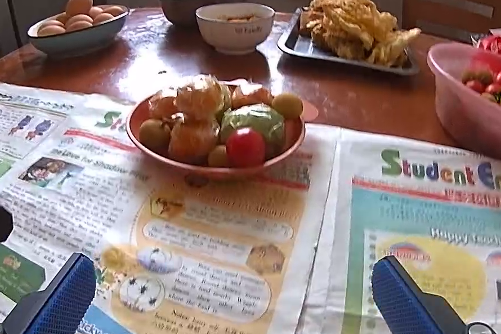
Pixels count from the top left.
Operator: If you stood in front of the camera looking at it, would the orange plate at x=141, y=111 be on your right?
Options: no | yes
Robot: yes
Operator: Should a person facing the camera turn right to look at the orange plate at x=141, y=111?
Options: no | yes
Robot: yes
